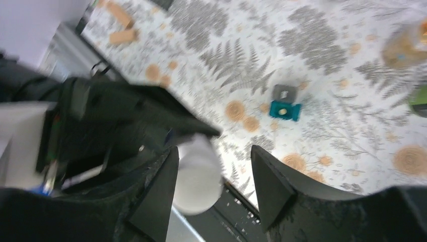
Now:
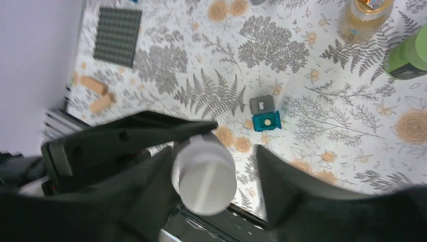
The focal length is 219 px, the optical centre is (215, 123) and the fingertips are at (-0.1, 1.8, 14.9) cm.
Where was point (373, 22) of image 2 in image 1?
[422, 54]
